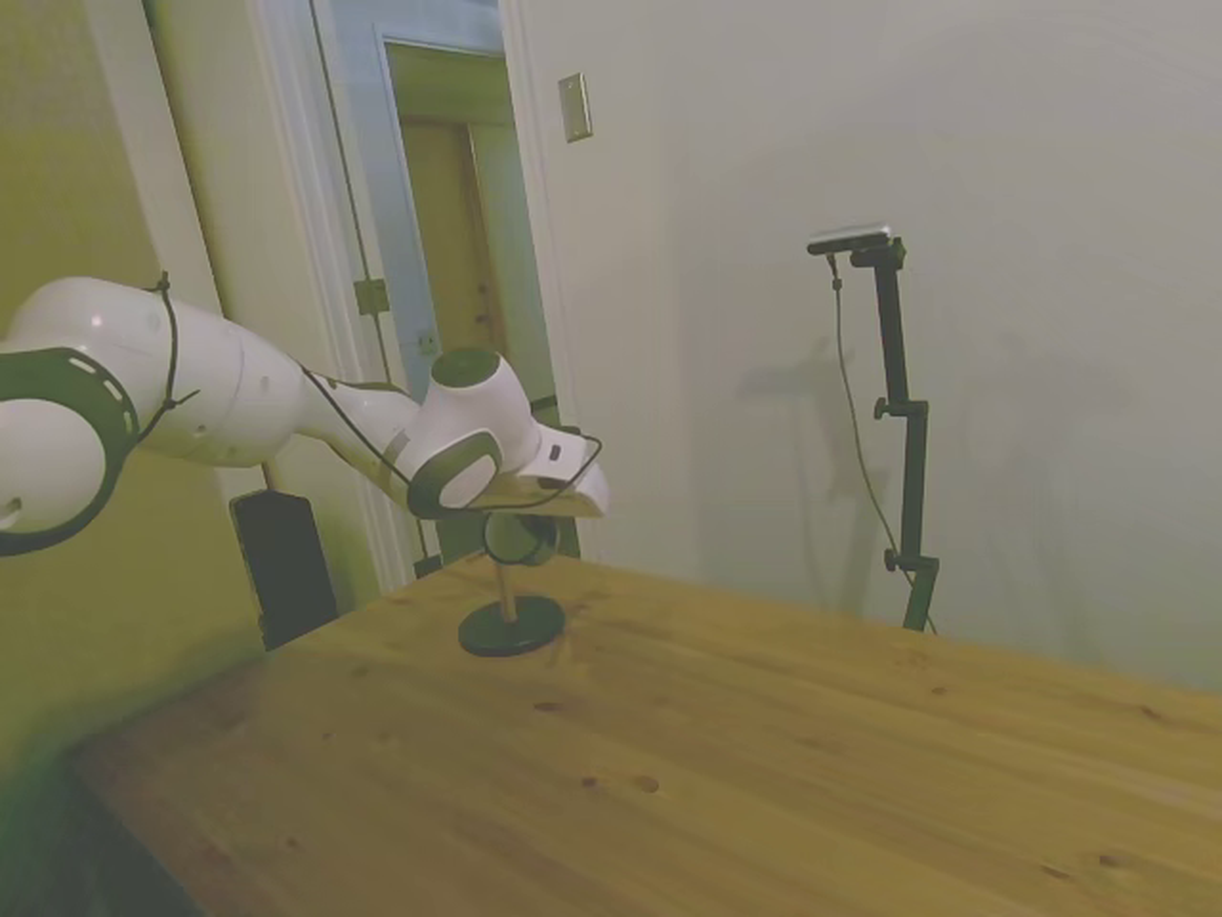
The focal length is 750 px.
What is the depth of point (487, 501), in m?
0.926
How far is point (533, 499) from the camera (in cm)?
90.0
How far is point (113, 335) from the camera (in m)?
0.462
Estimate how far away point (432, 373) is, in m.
0.741
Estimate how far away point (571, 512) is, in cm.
90.6
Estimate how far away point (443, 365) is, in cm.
74.2
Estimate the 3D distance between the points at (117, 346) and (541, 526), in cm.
56.8
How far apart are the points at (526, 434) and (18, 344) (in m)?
0.445
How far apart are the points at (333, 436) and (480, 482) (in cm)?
15.8
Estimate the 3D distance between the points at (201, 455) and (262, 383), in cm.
6.7
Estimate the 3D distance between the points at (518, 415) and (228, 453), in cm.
29.7
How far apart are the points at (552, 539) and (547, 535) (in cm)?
1.1
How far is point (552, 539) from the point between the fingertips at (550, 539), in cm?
2.5
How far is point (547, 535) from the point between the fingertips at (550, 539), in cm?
3.1
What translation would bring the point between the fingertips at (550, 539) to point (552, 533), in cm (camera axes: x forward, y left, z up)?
-3.7, -0.5, 1.1
